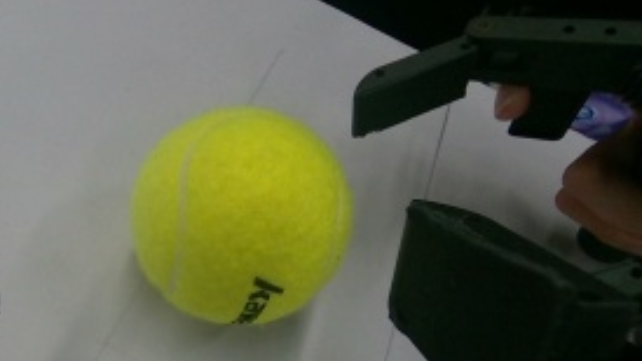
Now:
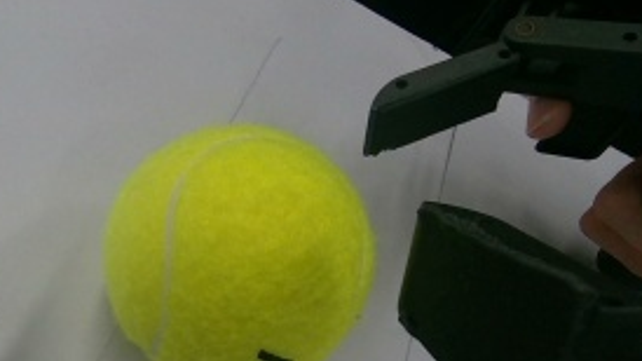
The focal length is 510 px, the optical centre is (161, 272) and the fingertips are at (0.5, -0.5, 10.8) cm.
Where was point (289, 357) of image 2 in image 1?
[280, 282]
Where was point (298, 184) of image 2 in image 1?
[283, 146]
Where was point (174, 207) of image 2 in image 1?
[186, 165]
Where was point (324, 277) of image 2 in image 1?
[304, 217]
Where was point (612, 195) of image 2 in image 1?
[579, 174]
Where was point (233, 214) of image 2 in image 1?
[231, 168]
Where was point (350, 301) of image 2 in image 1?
[328, 239]
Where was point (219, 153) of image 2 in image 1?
[221, 125]
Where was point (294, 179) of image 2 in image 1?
[280, 142]
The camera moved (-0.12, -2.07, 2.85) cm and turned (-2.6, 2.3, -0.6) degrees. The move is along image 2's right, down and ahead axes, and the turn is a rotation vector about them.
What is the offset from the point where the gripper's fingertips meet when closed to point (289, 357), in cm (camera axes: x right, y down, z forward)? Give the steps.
Match in image 1: (280, 282)
Lens distortion: small
With the camera's turn undone = (280, 282) rotated by (2.6, -2.3, 0.6) degrees = (259, 260)
Parallax in y = 260 - 357 = -97 px
Pixels from centre = 260 - 272 = -12 px
Depth = (focal length · move down - pixels from centre · move ahead) / parallax = (510 · (-2.07) - (-12) · 2.85) / (-97) = (-1055.7 - (-34.2)) / (-97) = -1021.5 / (-97) = 10.5 cm
Right of the camera = (x - centre x) · depth / focal length = (289 - 161) · 10.5 / 510 = 2.6 cm
Down from the camera = (y - centre y) · depth / focal length = (357 - 272) · 10.5 / 510 = 1.8 cm
From the fingertips = (right, down, depth) - fingertips = (2.6, 1.8, 10.5) - (0.5, -0.5, 10.8) = (2.1, 2.3, -0.3) cm
Between the fingers? no
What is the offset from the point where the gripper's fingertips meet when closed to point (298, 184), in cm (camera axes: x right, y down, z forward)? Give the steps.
Match in image 1: (283, 146)
Lens distortion: small
With the camera's turn undone = (283, 146) rotated by (2.6, -2.3, 0.6) degrees = (264, 124)
Parallax in y = 124 - 184 = -60 px
Pixels from centre = 124 - 272 = -148 px
Depth = (focal length · move down - pixels from centre · move ahead) / parallax = (510 · (-2.07) - (-148) · 2.85) / (-60) = (-1055.7 - (-421.8)) / (-60) = -633.9 / (-60) = 10.6 cm
Right of the camera = (x - centre x) · depth / focal length = (298 - 161) · 10.6 / 510 = 2.8 cm
Down from the camera = (y - centre y) · depth / focal length = (184 - 272) · 10.6 / 510 = -1.8 cm
From the fingertips = (right, down, depth) - fingertips = (2.8, -1.8, 10.6) - (0.5, -0.5, 10.8) = (2.3, -1.3, -0.2) cm
Between the fingers? maybe
